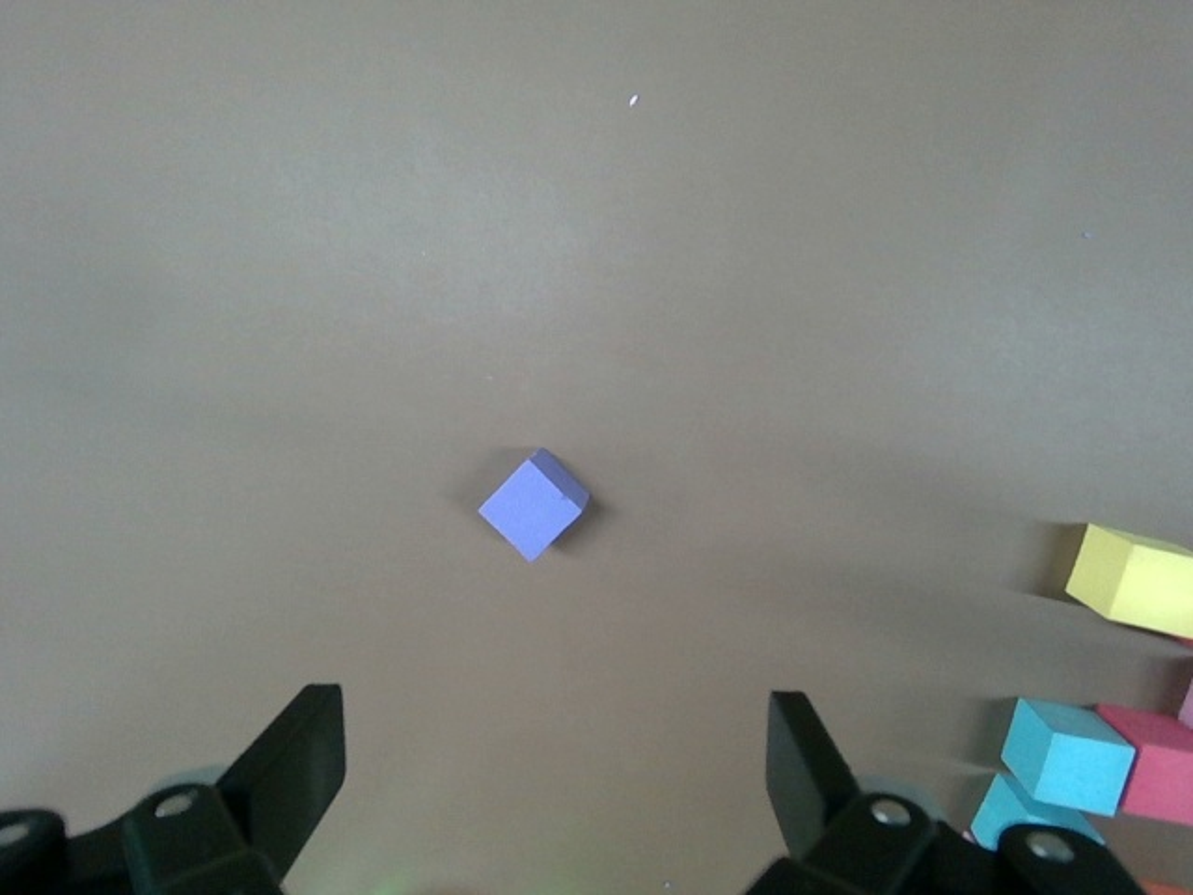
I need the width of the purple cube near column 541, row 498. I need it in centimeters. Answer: My estimate is 7.4cm.
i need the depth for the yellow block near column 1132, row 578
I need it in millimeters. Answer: Close to 518mm.
